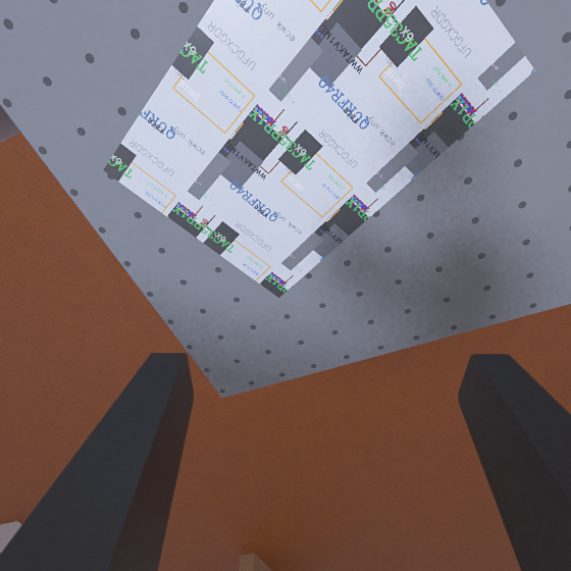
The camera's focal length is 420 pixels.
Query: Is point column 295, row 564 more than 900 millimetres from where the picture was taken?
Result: Yes.
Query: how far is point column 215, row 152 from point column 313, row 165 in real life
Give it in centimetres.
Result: 8.6 centimetres.
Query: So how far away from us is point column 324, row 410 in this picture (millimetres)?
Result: 1490 millimetres.
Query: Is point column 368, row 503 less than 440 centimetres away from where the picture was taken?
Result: Yes.
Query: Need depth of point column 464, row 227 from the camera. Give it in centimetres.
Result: 39.7 centimetres.
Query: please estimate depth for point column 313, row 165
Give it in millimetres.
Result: 366 millimetres.
